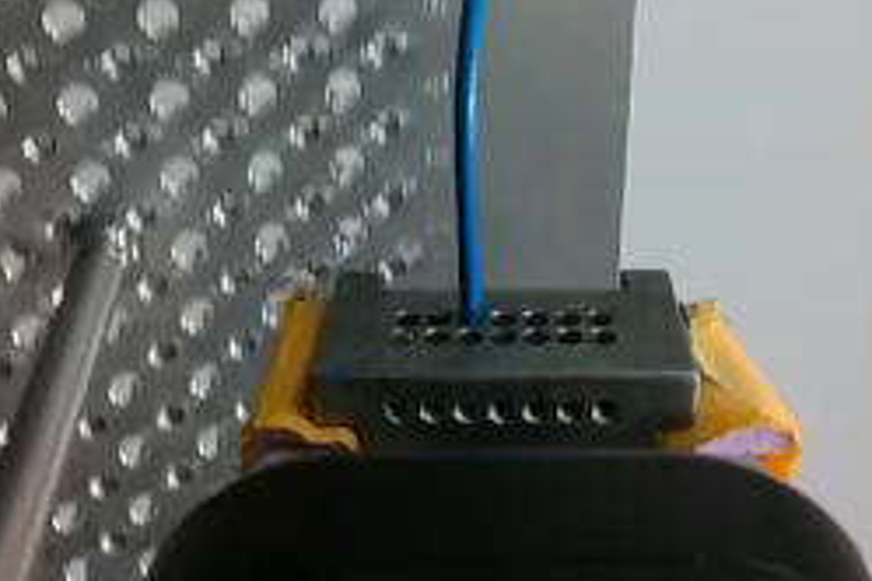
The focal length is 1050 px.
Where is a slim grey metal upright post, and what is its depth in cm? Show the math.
Position in the image: (54, 414)
Edge pixels: (22, 398), (79, 414)
Apparent span = √((79 - 22)² + (414 - 398)²) = 59 px
Physical span ≈ 1.1 cm
Depth = focal length · physical span / apparent span = 1050 · 1.1 / 59 = 19.6 cm
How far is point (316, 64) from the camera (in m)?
0.25
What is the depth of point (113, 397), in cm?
27.6
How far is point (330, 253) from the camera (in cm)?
27.0
